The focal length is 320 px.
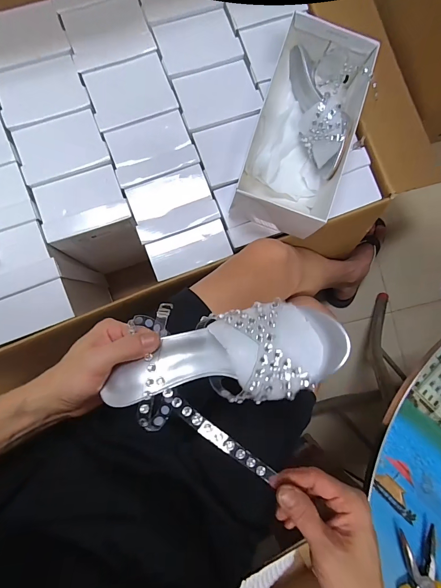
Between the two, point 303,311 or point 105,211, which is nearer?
point 303,311

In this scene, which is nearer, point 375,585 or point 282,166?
point 375,585

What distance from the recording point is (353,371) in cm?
86.5

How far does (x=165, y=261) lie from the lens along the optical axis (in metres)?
0.538

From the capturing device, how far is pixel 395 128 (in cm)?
70.1

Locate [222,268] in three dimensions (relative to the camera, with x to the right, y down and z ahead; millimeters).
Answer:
(2, -37, 465)

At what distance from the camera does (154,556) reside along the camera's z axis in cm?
30.5

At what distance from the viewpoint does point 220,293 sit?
1.415ft

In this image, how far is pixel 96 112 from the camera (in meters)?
0.540

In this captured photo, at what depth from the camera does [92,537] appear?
0.996 ft

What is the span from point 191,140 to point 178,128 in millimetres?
29

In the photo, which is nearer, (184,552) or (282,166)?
(184,552)

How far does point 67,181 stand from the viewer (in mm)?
530

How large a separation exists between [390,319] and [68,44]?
92.6 centimetres

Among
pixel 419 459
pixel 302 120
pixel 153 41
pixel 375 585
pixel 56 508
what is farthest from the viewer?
pixel 153 41

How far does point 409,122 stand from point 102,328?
2.524ft

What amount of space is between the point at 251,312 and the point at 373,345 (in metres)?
0.580

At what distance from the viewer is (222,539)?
1.234 ft

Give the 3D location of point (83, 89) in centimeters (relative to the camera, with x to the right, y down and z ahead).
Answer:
(-23.2, -34.7, 54.1)

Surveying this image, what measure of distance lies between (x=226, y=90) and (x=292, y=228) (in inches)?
10.74

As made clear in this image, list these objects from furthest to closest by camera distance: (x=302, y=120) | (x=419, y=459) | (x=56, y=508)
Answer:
(x=302, y=120) → (x=419, y=459) → (x=56, y=508)

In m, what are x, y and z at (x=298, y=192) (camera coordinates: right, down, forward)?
(0.131, -0.171, 0.534)

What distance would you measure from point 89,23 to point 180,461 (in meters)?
0.708
